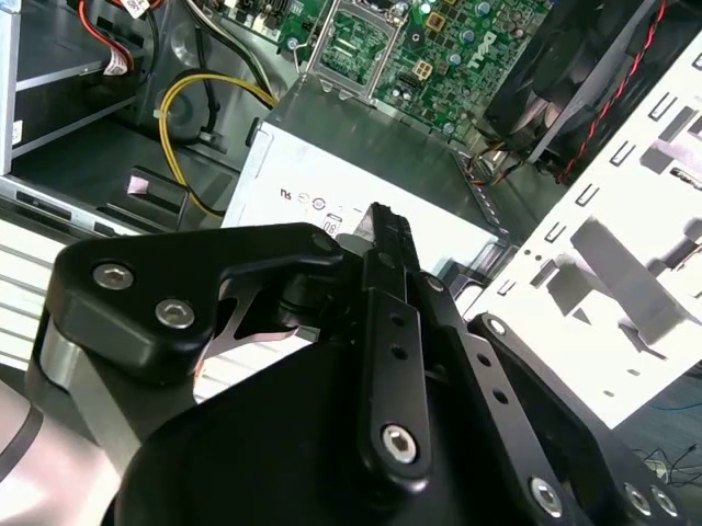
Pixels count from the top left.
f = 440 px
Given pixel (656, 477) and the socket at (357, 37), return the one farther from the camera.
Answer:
The socket at (357, 37).
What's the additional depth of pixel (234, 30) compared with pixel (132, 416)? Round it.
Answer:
24 centimeters.
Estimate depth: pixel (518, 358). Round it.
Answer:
10 centimeters.
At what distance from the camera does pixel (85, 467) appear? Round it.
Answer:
40 centimeters.
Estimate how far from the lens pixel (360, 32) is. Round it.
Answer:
30 centimeters.
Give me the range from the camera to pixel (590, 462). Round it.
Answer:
8 centimeters.
